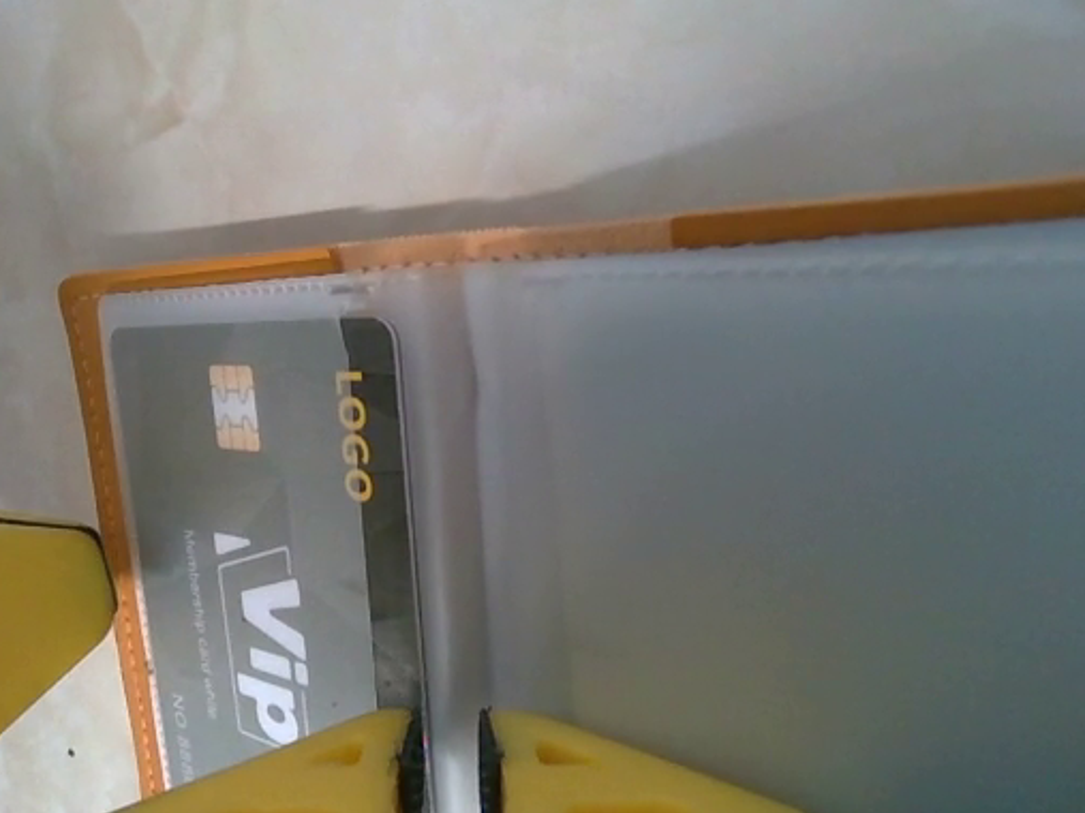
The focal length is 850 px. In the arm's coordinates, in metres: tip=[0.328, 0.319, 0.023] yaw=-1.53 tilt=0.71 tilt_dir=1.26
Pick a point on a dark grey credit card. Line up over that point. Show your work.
Dark grey credit card: at (260, 428)
Where the gripper would land: (458, 746)
Error right in the picture ≈ -0.031 m
Error up in the picture ≈ 0.032 m
Picture right, in the arm's axes = (cos(yaw), sin(yaw)) = (cos(-1.53), sin(-1.53)) = (0.041, -0.999)
Picture up, in the arm's axes = (-sin(yaw), cos(yaw)) = (0.999, 0.041)
Move = error right · picture right + error up · picture up = -0.031 · (0.041, -0.999) + 0.032 · (0.999, 0.041) = (0.031, 0.032) m
Target = tip + move = (0.328, 0.319) + (0.031, 0.032) = (0.359, 0.351) m
Distance to move = √(0.031² + 0.032²) = 0.045 m
Lined up before moving (within 0.02 m)? 0.045 ≥ 0.02, so no
